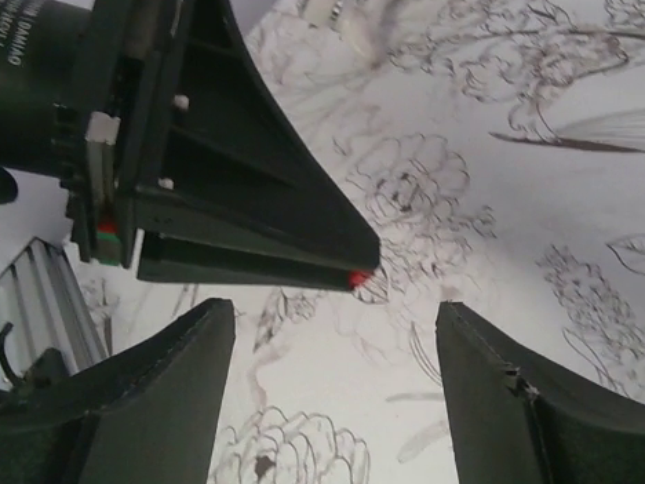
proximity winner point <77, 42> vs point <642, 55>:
Point <77, 42>
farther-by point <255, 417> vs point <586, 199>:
5.4cm
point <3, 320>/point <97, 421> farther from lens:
Point <3, 320>
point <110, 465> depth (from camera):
7.0cm
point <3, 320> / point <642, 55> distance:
68.5cm
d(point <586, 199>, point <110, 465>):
29.6cm
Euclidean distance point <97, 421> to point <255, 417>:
30.3cm
